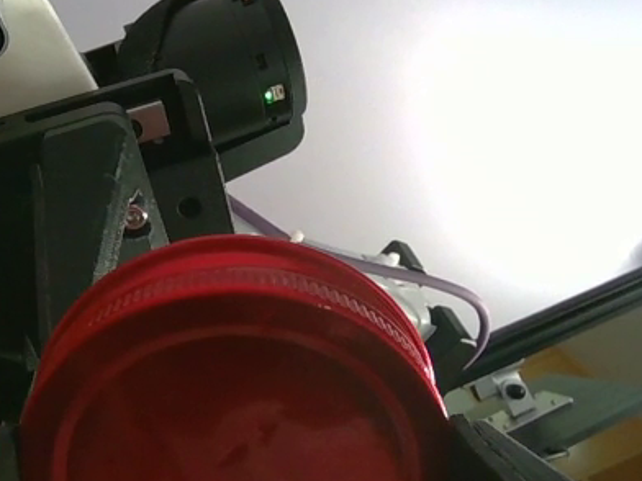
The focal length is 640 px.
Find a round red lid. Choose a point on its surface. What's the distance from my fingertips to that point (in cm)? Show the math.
Where the fingertips would meet: at (235, 459), depth ≈ 9.5 cm
Round red lid: at (233, 424), depth ≈ 8.7 cm
Forward = object depth − fingertip depth = 8.7 − 9.5 = -0.8 cm
Right of the fingertips ≈ 0.0 cm
Down from the fingertips ≈ -0.8 cm
Straight-line distance = √(forward² + right² + down²) = √((-0.8)² + 0.0² + (-0.8)²) = 1.1 cm
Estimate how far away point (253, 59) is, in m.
0.23
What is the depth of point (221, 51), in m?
0.23
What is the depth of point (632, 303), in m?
0.91
